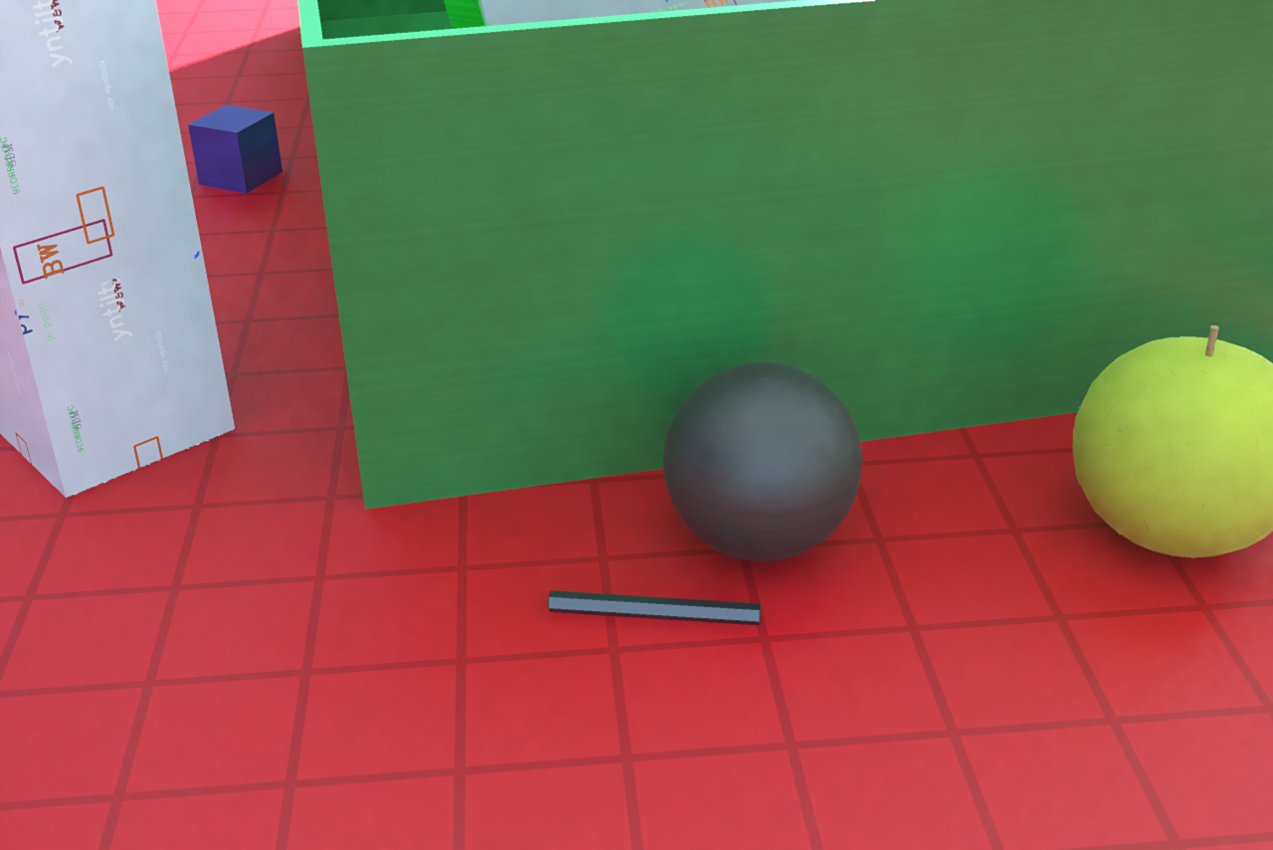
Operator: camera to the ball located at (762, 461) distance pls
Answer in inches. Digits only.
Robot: 19
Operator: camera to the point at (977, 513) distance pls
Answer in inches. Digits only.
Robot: 21
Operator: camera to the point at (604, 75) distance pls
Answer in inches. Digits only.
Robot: 19
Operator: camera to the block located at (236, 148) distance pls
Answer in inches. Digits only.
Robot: 31
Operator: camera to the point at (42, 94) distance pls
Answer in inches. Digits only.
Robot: 19
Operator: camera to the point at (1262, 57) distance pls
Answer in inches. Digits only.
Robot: 21
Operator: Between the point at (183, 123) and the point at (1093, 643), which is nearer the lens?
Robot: point at (1093, 643)
